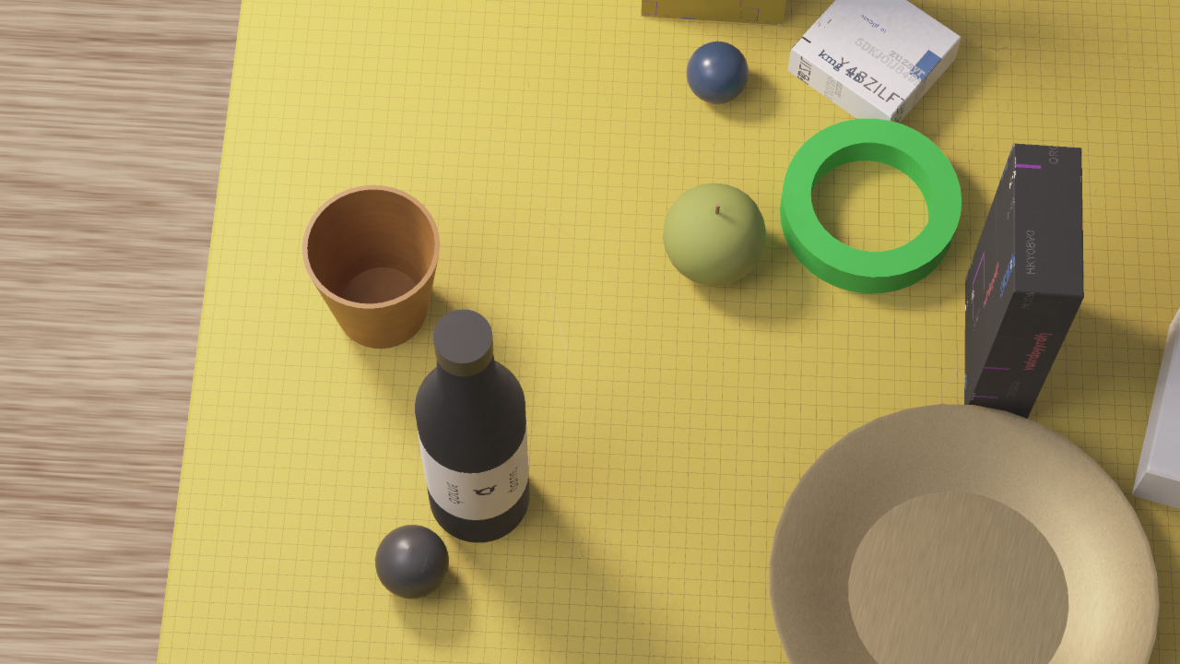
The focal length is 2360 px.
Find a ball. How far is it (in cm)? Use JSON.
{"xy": [411, 562], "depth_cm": 134.0}
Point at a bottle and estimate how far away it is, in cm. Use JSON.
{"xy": [472, 433], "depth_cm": 124.9}
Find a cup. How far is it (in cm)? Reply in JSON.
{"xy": [373, 262], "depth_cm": 145.2}
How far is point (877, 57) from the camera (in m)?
1.493
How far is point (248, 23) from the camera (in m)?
1.534
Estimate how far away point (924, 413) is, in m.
1.399
